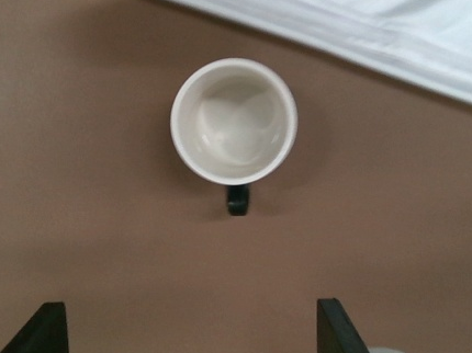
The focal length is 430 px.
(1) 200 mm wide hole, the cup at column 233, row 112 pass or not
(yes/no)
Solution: yes
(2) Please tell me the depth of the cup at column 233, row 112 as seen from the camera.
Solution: 391 mm
